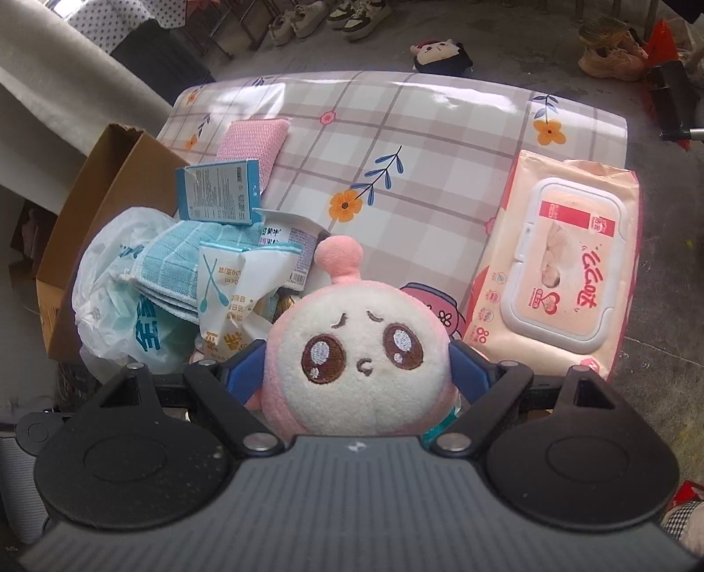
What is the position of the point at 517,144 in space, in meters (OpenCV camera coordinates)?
(0.155, -0.122, 0.277)

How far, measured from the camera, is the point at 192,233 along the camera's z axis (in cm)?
33.6

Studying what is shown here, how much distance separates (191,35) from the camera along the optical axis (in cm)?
123.8

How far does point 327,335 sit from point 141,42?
1.375 metres

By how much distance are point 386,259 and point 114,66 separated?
1.088 meters

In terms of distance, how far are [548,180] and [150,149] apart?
473 millimetres

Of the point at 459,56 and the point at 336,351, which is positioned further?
the point at 459,56

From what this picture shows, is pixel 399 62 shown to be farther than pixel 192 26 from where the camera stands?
No

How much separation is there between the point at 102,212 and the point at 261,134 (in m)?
0.250

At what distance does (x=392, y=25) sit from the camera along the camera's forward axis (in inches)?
40.51

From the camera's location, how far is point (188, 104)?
553 mm

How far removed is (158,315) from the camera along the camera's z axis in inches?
10.74

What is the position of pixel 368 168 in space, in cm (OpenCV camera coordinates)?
(1.3, -10.6, 33.3)

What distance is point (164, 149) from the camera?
15.48 inches

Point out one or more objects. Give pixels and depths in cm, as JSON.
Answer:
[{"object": "pink plush toy", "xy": [361, 352], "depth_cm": 11.5}, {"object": "teal box", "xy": [218, 194], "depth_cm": 35.1}, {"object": "cardboard box", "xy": [101, 211], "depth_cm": 34.8}, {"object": "checked tablecloth", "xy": [418, 145], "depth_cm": 31.8}]

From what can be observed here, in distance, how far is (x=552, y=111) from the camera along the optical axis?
0.268 m

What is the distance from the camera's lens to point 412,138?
0.323 m

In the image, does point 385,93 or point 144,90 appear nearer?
point 385,93
